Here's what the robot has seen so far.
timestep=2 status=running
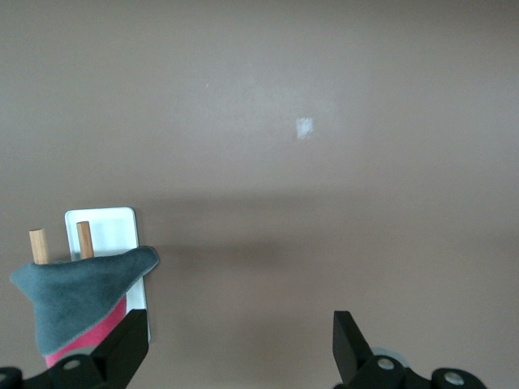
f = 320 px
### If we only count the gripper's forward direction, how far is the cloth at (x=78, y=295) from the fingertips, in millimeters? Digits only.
223

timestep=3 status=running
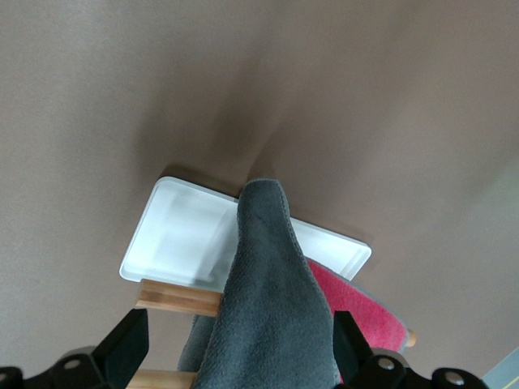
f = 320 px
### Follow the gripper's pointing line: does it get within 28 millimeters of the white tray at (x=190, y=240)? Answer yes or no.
no

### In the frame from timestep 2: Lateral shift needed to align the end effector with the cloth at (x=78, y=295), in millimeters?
left: 222

